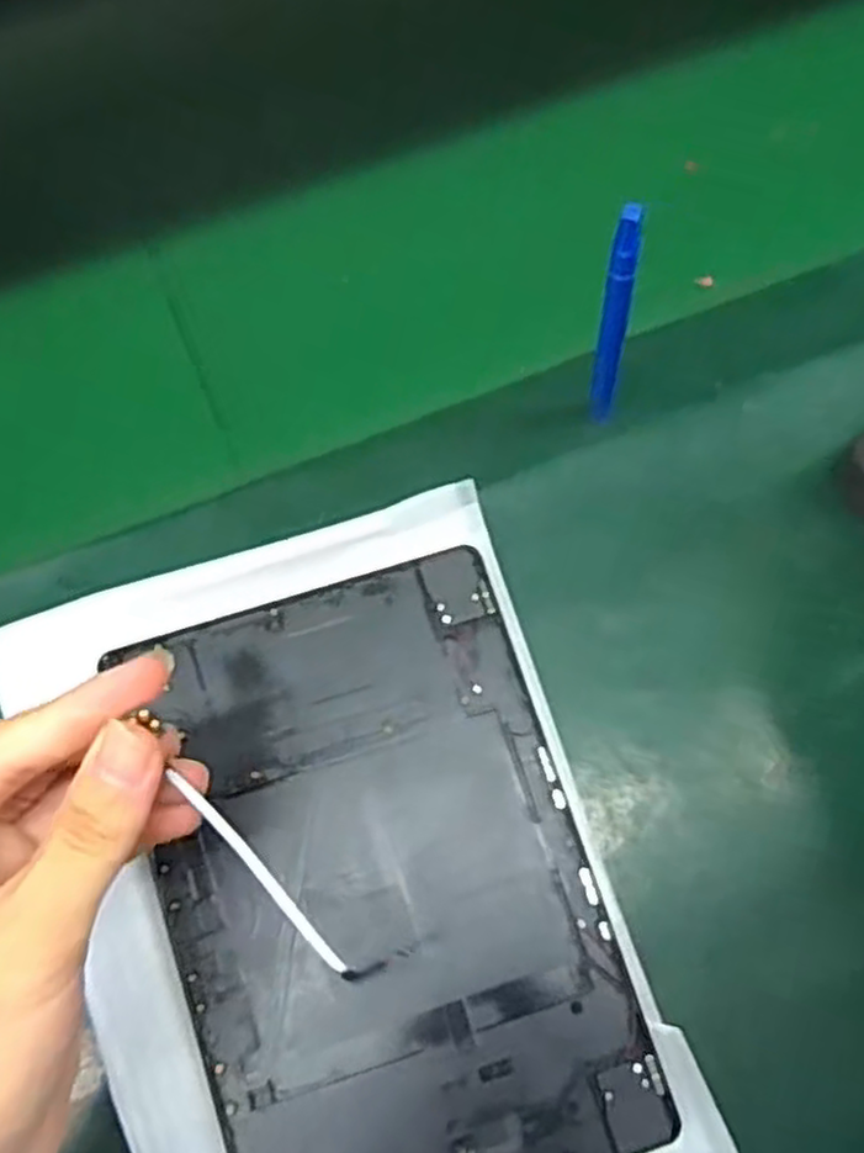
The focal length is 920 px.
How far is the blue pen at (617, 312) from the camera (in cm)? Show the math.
Edges: (633, 203), (596, 420)
Real span across the view ≈ 8.1 cm
Span in pixels = √((633 - 596)² + (420 - 203)²) = 220 px
Distance = focal length × real span / span in pixels = 920 × 8.1 / 220 = 33.9 cm
